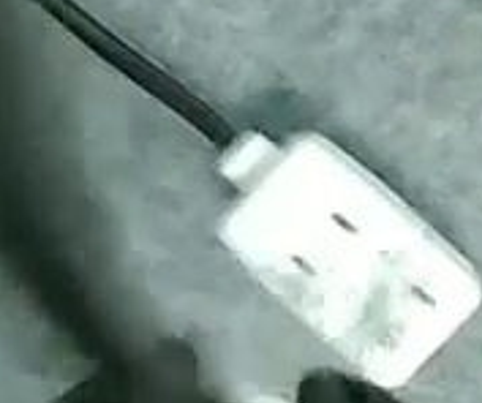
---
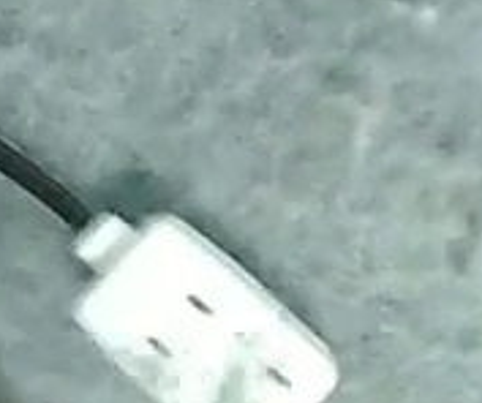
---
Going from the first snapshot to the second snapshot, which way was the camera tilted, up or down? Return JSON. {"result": "up"}
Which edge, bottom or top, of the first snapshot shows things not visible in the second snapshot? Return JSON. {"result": "bottom"}
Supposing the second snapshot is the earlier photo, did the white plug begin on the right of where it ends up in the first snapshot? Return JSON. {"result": "no"}
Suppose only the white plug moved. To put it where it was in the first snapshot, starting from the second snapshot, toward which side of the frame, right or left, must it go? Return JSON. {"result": "right"}
